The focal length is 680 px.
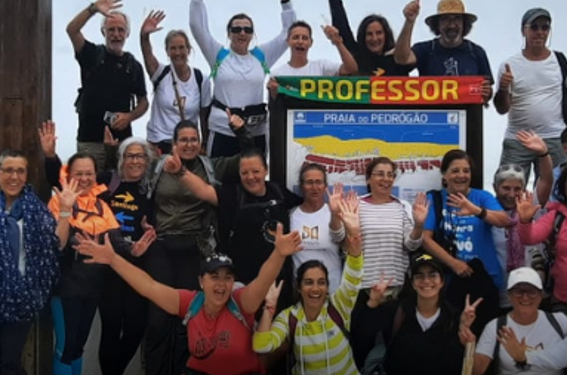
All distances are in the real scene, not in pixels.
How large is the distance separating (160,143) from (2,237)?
5.13 ft

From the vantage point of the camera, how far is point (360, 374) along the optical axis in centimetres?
426

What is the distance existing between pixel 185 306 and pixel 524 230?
6.93 ft

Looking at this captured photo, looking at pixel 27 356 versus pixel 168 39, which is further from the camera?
pixel 168 39

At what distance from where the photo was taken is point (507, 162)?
5188 millimetres

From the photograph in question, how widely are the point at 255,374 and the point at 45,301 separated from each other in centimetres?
136

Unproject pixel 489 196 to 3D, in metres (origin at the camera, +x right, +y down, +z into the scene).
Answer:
(1.31, 0.05, 4.63)

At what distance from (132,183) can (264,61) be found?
5.00 ft

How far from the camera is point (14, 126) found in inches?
168

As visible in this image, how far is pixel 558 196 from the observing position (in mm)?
4510

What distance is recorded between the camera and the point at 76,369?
415 centimetres

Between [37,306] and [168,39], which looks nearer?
[37,306]

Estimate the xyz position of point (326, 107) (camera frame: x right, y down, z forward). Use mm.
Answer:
(289, -578, 4940)

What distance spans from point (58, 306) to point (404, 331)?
2.17 meters

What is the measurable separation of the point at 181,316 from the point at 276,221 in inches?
34.0

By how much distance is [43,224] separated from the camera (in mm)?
4010

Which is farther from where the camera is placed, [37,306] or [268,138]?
[268,138]

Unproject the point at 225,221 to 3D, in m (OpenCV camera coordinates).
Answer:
(-0.40, 0.22, 4.48)

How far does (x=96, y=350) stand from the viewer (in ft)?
16.8

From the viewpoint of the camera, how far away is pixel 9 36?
427 centimetres

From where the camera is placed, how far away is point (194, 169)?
4470mm
